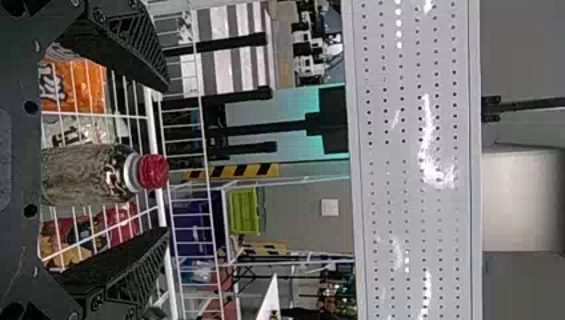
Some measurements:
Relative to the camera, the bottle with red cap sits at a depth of 0.28 meters.
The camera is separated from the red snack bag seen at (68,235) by 0.49 meters.
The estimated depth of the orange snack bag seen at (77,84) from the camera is 0.48 meters.
